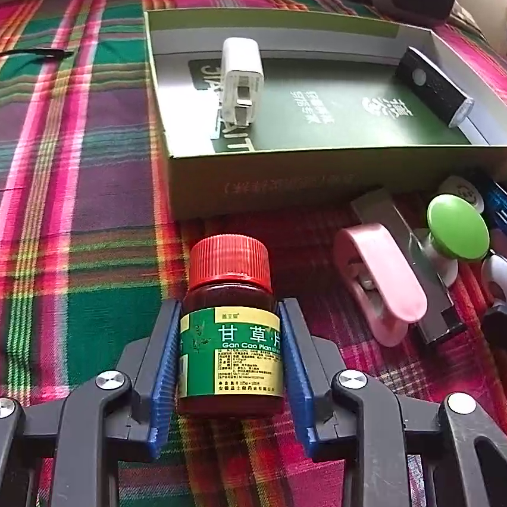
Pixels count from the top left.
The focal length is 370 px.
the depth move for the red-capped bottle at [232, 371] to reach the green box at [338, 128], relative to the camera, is farther
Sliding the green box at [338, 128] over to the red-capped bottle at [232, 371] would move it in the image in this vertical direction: down.
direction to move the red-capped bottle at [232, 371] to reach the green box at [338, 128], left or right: right
